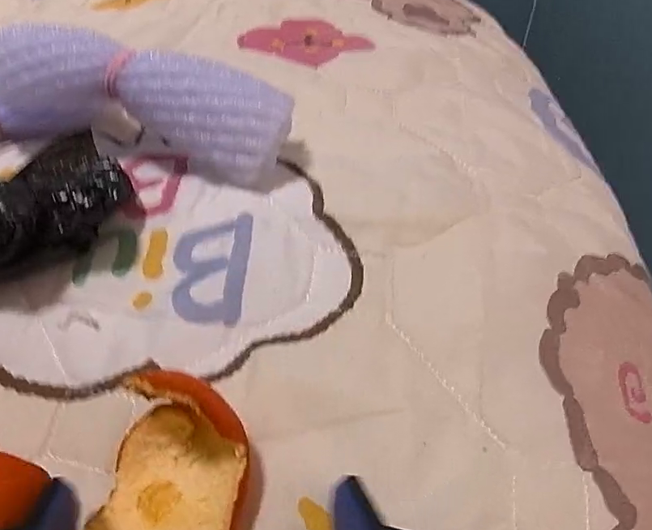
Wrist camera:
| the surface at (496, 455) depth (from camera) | 12.9cm |
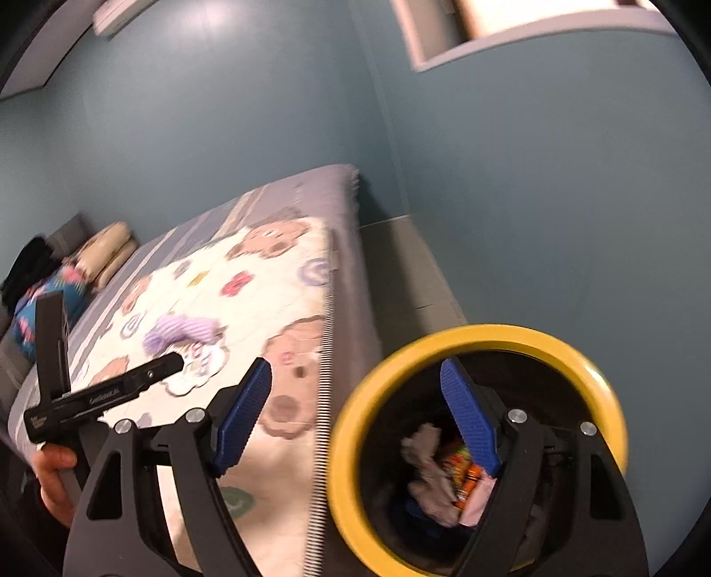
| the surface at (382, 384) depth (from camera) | 25.6cm |
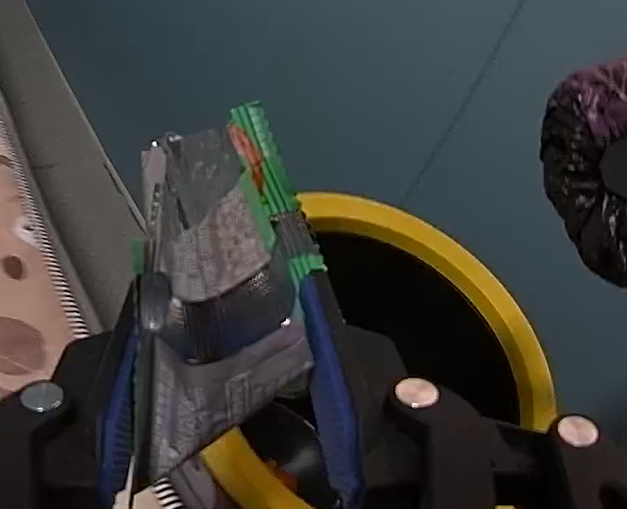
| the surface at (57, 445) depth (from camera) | 7.3cm |
